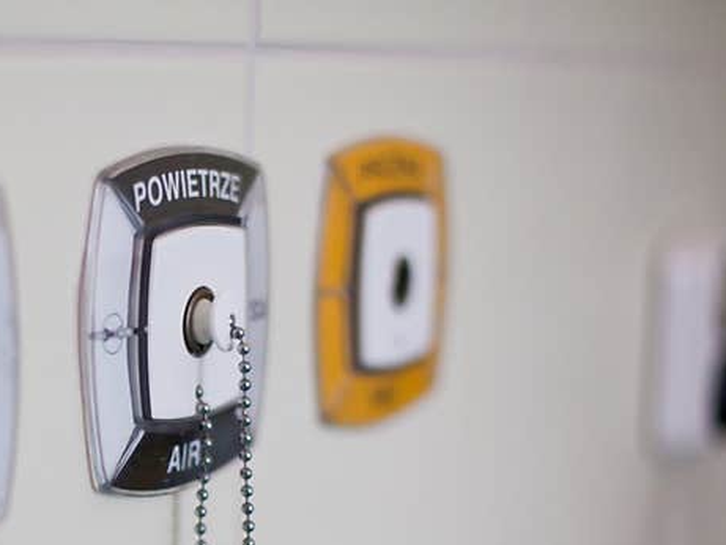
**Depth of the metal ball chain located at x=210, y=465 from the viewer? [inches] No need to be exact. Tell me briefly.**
Roughly 28 inches.

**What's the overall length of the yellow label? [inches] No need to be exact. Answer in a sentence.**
I'd say 4 inches.

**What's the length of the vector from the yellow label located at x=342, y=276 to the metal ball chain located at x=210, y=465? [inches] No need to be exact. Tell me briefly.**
4 inches or so.

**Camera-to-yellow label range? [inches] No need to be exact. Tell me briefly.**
30 inches from the camera.

